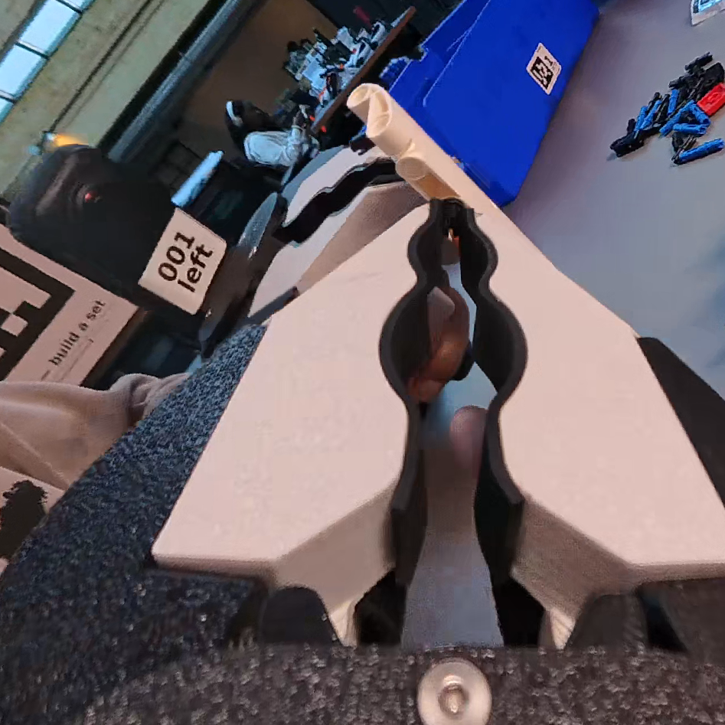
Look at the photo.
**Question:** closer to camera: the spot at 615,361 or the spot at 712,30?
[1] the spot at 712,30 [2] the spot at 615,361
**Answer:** 2

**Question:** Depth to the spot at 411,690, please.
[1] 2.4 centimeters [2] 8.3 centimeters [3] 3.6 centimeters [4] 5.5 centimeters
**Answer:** 4

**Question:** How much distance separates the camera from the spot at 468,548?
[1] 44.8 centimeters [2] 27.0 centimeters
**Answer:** 2

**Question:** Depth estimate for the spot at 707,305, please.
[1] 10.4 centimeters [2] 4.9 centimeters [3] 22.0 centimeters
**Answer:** 3

